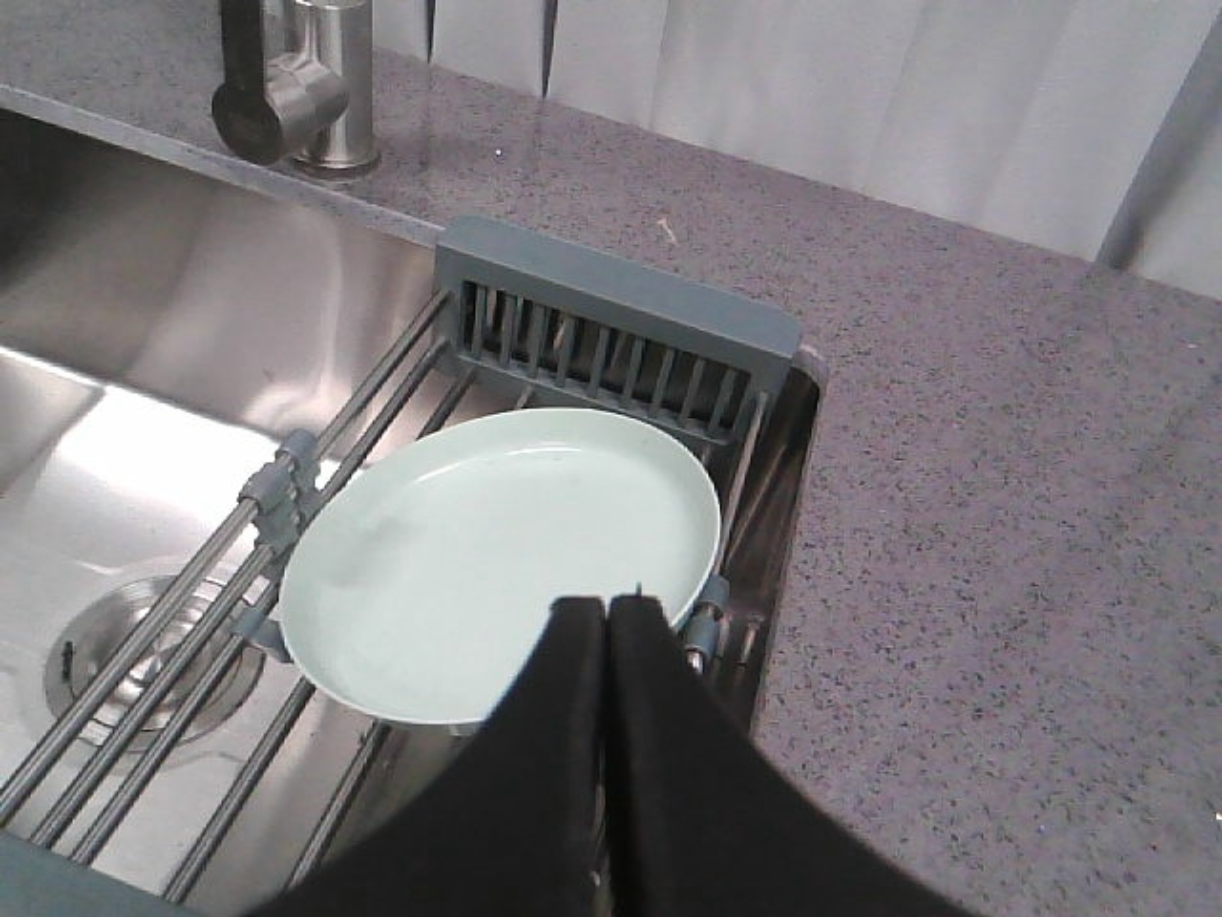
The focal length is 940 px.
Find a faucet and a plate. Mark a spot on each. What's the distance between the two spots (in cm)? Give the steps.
Faucet: at (302, 106), depth ≈ 46.5 cm
Plate: at (426, 577), depth ≈ 41.2 cm
Offset in the image plane ≈ 23.4 cm
Depth offset = 46.5 - 41.2 = 5.3 cm
Total distance = sqrt(offset in the image plane^2 + depth offset^2) = sqrt(23.4^2 + 5.3^2) = 24.0 cm
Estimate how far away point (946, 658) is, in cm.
35.1
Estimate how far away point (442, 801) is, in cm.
7.2
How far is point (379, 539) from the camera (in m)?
0.429
